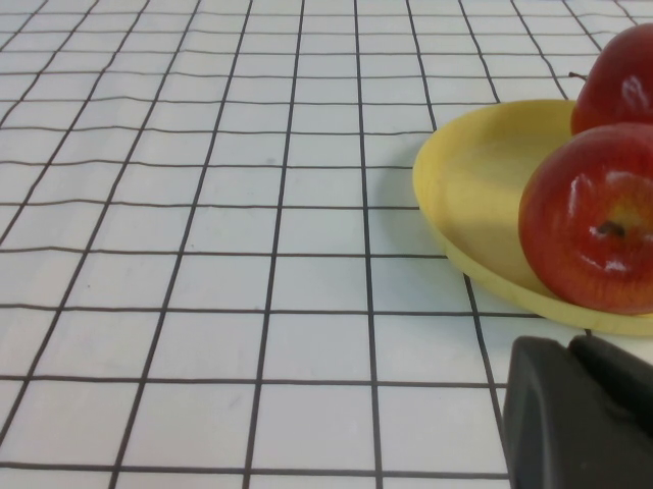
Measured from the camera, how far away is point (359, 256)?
1.043 ft

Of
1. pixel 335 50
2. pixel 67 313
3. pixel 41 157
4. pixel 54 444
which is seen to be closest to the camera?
pixel 54 444

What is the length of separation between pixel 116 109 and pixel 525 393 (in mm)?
399

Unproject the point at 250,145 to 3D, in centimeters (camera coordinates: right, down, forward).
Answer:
(-4.7, -7.0, 39.9)

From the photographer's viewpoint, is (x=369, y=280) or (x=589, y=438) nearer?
(x=589, y=438)

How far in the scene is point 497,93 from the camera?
442 mm

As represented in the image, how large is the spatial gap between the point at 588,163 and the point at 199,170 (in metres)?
0.224

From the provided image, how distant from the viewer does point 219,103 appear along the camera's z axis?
0.442 metres

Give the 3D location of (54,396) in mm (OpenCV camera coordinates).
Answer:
(-111, 60, 258)

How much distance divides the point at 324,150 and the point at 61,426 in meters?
0.225

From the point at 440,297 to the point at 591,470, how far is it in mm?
230

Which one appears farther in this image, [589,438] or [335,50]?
[335,50]

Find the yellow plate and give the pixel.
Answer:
[480, 173]

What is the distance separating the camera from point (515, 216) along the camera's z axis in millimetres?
335

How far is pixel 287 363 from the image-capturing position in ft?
0.879

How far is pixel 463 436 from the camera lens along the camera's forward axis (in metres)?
0.239

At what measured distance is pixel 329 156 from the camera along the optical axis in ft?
1.273

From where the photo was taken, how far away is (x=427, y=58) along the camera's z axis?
1.599ft
